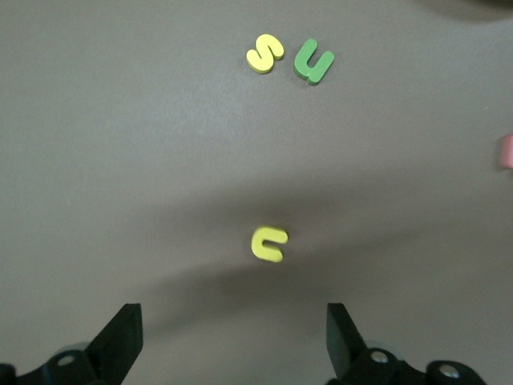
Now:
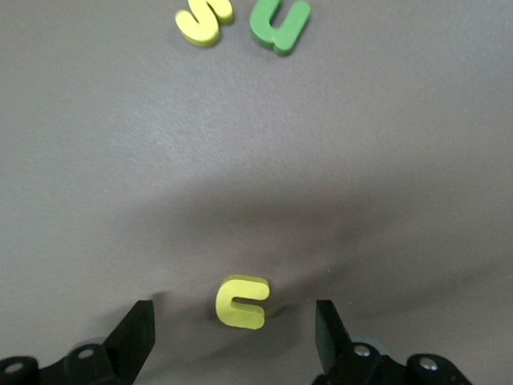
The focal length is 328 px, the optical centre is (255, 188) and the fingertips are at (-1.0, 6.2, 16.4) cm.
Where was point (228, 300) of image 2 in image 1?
[260, 241]
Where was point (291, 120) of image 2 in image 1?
[313, 128]
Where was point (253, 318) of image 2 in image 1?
[275, 255]
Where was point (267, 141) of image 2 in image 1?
[295, 140]
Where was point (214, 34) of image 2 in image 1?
[269, 67]
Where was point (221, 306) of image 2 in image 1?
[255, 244]
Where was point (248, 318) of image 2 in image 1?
[272, 254]
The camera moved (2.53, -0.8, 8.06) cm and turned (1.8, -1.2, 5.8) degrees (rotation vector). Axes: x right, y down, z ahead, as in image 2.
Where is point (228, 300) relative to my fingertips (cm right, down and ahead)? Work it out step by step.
Same point in image 1: (260, 241)
Lens distortion: small
Without the rotation = (260, 241) rotated by (-1.8, 1.2, -5.8) degrees = (273, 251)
Parallax in y = 251 - 300 = -49 px
Pixels from centre = 251 - 188 = 63 px
Depth = (focal length * move down - pixels from centre * move ahead) / parallax = (328 * (-0.8) - 63 * 8.06) / (-49) = (-262.4 - 507.78) / (-49) = -770.18 / (-49) = 15.7 cm
Right of the camera = (x - centre x) * depth / focal length = (228 - 255) * 15.7 / 328 = -1.3 cm
Down from the camera = (y - centre y) * depth / focal length = (300 - 188) * 15.7 / 328 = 5.4 cm
Offset = (right, down, depth) - fingertips = (-1.3, 5.4, 15.7) - (-1.0, 6.2, 16.4) = (-0.3, -0.8, -0.7) cm
Would the fingertips close on that exact spot? yes
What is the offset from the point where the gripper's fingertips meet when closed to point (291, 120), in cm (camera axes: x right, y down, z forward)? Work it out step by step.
Same point in image 1: (313, 128)
Lens distortion: small
Without the rotation = (313, 128) rotated by (-1.8, 1.2, -5.8) degrees = (314, 132)
Parallax in x = 314 - 291 = 23 px
Pixels from centre = 314 - 255 = 59 px
Depth = (focal length * move right - pixels from centre * move ahead) / parallax = (328 * 2.53 - 59 * 8.06) / 23 = (829.84 - 475.54) / 23 = 354.3 / 23 = 15.4 cm
Right of the camera = (x - centre x) * depth / focal length = (291 - 255) * 15.4 / 328 = 1.7 cm
Down from the camera = (y - centre y) * depth / focal length = (120 - 188) * 15.4 / 328 = -3.2 cm
Offset = (right, down, depth) - fingertips = (1.7, -3.2, 15.4) - (-1.0, 6.2, 16.4) = (2.7, -9.4, -1.0) cm
Would the fingertips close on that exact spot? no
